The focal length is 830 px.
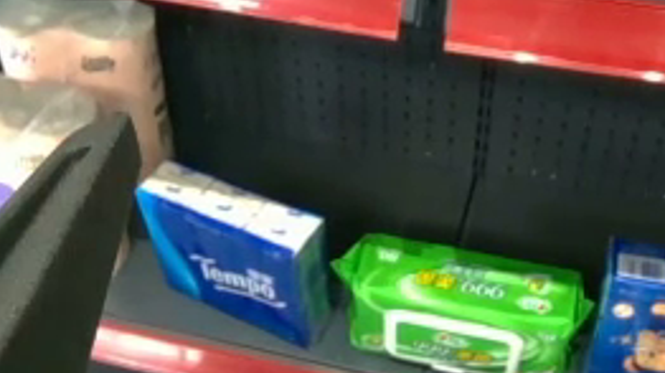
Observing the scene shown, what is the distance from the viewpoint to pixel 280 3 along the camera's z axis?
45.4 cm

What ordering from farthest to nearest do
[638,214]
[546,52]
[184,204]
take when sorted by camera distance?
[638,214] > [184,204] > [546,52]

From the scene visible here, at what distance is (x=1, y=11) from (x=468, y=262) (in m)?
0.423

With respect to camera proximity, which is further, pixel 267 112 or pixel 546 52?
pixel 267 112

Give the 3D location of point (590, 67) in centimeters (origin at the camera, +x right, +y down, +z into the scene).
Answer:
(13.2, -6.1, 42.0)

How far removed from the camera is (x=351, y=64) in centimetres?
81.3

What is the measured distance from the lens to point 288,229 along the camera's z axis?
636 millimetres

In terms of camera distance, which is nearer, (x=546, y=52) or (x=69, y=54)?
(x=546, y=52)

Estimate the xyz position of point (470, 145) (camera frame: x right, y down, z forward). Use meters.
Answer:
(0.138, -0.041, 0.834)

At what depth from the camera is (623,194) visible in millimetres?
817

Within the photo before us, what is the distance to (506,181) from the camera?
84.8cm

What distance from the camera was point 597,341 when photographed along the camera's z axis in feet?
2.112

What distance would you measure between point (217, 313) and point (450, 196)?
266 millimetres

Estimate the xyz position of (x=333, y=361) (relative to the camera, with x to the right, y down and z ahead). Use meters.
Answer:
(0.001, 0.145, 0.696)

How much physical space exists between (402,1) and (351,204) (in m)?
0.424

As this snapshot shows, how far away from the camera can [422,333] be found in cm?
65.4

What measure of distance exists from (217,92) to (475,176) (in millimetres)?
283

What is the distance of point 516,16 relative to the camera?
1.392ft

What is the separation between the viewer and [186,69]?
87.8cm

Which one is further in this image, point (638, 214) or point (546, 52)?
point (638, 214)

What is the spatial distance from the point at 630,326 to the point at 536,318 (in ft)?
0.240

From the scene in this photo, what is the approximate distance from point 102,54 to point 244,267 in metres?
0.203

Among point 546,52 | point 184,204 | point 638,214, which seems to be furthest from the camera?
point 638,214
